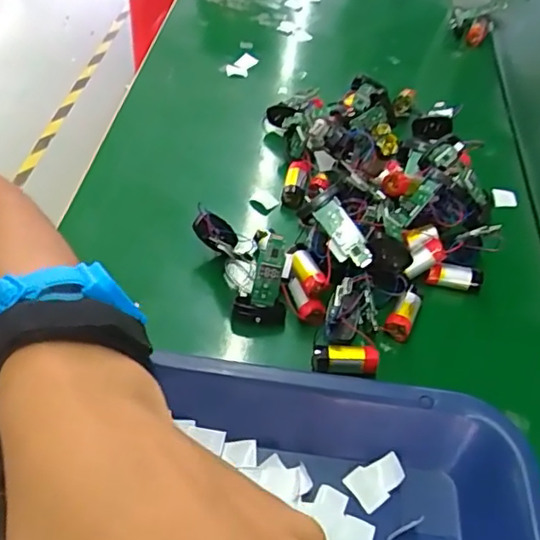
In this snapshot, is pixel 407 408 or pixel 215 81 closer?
pixel 407 408

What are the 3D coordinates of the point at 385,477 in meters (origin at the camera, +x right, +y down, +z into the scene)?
(0.059, 0.105, 0.292)

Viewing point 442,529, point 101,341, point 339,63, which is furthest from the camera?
point 339,63

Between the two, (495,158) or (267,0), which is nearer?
(495,158)

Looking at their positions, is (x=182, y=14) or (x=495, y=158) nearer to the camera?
(x=495, y=158)

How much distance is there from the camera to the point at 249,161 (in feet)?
1.480

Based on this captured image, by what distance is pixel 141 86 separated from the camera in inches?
19.88

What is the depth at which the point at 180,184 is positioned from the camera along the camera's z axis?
445 millimetres

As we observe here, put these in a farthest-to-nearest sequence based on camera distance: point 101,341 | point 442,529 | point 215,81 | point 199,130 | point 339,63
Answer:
point 339,63, point 215,81, point 199,130, point 442,529, point 101,341

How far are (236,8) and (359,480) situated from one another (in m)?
0.518

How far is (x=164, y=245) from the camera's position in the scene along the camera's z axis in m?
0.407

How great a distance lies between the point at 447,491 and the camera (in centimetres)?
29.1

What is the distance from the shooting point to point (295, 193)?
0.410m

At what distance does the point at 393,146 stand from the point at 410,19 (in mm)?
311

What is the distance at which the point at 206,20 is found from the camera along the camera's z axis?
0.598m

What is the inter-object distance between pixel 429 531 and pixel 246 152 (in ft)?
0.981

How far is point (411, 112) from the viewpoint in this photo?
0.505 m

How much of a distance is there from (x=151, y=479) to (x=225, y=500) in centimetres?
2.1

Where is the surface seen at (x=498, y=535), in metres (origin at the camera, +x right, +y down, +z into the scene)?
(0.108, 0.125, 0.271)

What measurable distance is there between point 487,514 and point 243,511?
0.569ft

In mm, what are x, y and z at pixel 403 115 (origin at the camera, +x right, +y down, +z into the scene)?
(119, -137, 511)

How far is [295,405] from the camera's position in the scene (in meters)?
0.292

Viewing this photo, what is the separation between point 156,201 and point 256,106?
134mm
